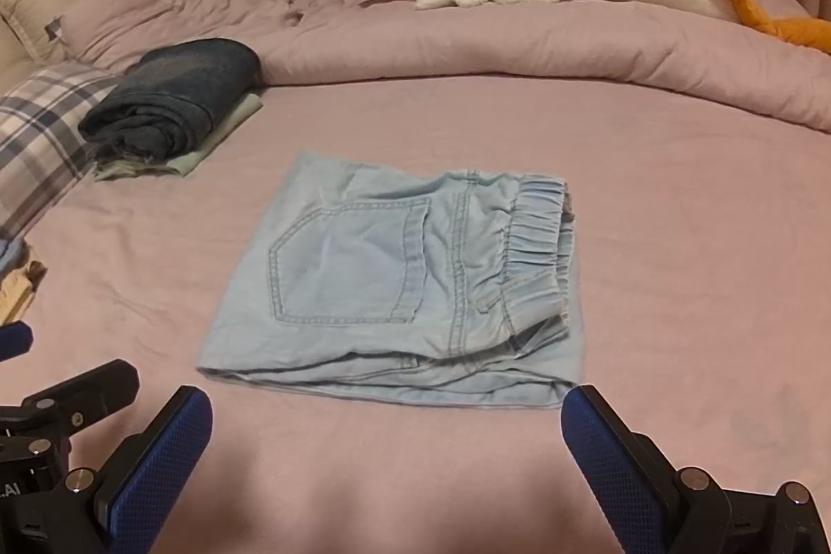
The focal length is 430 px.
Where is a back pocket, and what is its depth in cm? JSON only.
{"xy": [351, 263], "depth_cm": 28.6}
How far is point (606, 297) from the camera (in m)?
0.243
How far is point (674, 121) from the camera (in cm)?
36.6
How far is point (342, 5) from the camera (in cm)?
73.6
